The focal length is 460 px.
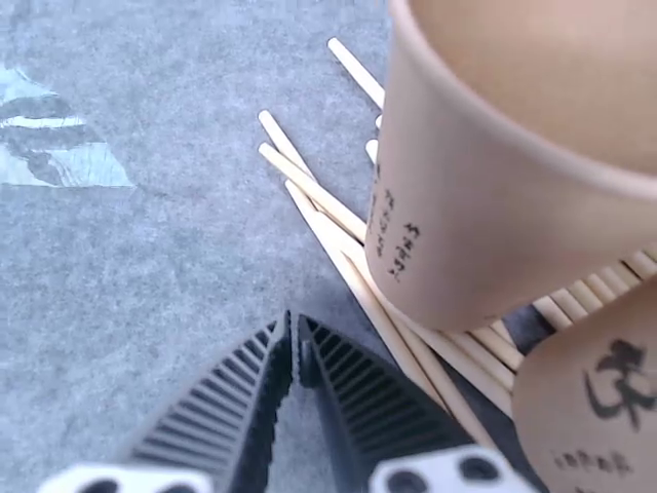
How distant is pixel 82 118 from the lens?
0.182m

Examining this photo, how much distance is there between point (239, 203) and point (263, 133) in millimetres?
30

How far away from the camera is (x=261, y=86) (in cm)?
18.5

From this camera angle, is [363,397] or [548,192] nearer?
[548,192]

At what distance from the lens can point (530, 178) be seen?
6.0 cm

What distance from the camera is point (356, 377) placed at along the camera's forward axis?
4.01 inches

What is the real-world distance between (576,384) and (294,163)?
0.115 metres

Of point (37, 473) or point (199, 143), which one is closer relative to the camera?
point (37, 473)

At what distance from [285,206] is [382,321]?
0.180 ft

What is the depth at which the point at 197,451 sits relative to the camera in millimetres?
82

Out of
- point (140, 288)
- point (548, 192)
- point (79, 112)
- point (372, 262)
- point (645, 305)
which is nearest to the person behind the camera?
point (548, 192)

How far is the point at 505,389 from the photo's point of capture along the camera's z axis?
0.484 ft

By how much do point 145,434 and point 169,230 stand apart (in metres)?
0.096

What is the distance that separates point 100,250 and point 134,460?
0.106 m

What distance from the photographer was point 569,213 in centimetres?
6.3

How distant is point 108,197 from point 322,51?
0.102 m

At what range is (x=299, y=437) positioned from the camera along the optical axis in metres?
0.148

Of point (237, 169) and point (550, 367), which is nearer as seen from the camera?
point (550, 367)

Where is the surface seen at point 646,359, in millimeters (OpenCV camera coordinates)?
(53, 19, 77)

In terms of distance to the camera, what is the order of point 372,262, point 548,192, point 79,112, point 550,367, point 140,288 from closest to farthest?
1. point 548,192
2. point 550,367
3. point 372,262
4. point 140,288
5. point 79,112

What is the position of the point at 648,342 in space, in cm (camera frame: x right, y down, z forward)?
(5.4, 1.6, 7.7)

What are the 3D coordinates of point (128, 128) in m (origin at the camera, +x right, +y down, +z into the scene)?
(-0.077, -0.046, 0.181)

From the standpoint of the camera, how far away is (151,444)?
3.27 inches
